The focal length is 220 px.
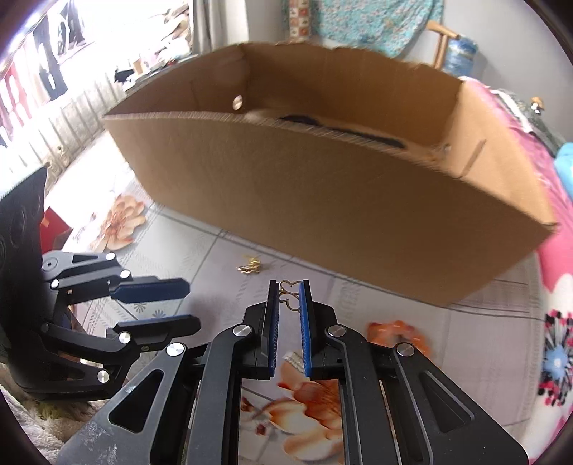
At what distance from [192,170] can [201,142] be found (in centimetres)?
3.2

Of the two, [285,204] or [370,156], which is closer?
[370,156]

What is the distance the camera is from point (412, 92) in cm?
19.0

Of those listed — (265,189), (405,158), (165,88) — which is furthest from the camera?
(165,88)

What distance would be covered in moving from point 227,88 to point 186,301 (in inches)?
10.42

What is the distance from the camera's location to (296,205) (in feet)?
0.356

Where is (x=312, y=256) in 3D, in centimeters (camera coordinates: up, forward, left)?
(-1.4, 15.5, -1.4)

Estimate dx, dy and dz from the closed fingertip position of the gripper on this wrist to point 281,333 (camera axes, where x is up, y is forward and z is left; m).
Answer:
(-0.032, 0.012, 0.009)

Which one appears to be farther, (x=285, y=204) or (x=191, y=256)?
(x=191, y=256)

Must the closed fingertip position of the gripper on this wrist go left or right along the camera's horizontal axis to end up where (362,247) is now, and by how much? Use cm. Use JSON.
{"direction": "right", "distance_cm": 3.8}

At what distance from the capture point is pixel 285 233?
14.1cm

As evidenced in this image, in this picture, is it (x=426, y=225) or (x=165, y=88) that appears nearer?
(x=426, y=225)

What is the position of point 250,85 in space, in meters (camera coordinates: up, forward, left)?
(0.223, 0.267, 0.062)

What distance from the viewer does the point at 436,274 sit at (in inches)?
4.20

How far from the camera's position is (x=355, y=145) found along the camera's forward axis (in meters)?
0.065

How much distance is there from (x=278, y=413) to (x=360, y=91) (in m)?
0.330

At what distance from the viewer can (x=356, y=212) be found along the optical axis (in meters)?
0.094

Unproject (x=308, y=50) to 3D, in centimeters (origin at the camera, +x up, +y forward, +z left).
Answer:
(22.7, 19.8, -2.0)

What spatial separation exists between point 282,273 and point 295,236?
3.9 cm

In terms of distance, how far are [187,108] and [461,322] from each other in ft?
1.120

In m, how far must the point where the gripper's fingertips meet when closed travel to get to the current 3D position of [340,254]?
0.039

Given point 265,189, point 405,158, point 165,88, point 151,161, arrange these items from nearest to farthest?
1. point 405,158
2. point 265,189
3. point 151,161
4. point 165,88

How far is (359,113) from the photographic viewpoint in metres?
0.248

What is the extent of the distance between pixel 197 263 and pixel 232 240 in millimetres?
37

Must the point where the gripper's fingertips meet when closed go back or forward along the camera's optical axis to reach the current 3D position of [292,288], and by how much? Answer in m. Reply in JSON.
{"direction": "forward", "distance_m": 0.029}

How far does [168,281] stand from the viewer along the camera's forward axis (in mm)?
136

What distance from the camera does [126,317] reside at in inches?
5.66
